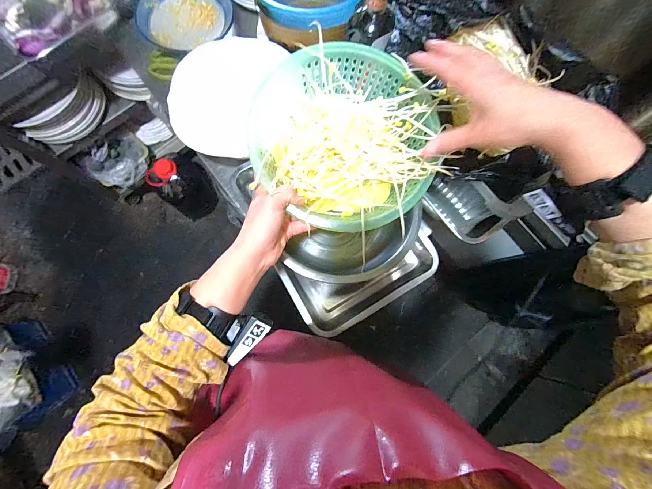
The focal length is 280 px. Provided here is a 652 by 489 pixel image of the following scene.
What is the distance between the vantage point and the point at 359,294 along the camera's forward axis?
590mm

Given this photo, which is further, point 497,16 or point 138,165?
point 138,165

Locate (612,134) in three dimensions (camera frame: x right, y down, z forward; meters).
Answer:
(0.244, -0.093, 0.242)

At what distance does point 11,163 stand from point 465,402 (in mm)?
2671

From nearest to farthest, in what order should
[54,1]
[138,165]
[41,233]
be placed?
1. [54,1]
2. [138,165]
3. [41,233]

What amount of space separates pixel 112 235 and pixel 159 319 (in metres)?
1.445

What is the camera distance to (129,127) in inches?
47.71

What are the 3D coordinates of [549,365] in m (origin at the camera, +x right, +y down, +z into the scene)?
(0.973, 0.526, 1.234)

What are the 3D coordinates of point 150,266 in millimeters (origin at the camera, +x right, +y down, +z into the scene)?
(-929, 117, 1502)

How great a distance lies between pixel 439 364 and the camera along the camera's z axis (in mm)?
1444

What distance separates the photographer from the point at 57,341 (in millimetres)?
1223

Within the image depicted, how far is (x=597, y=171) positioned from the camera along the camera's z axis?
240 mm

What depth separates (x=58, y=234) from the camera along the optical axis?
137.2 cm

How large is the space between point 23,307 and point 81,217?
46.1cm

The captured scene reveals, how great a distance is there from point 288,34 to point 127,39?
50.4 cm

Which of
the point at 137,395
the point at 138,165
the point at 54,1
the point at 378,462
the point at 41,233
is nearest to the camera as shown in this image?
the point at 378,462

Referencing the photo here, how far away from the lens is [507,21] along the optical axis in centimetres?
44.8

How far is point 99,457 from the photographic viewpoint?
9.10 inches

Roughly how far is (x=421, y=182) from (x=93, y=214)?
1.589 meters

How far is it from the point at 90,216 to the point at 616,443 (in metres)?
1.793

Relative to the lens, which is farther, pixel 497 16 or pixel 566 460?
pixel 497 16

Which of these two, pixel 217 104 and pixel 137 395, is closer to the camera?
pixel 137 395

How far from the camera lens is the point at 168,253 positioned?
1.529 metres
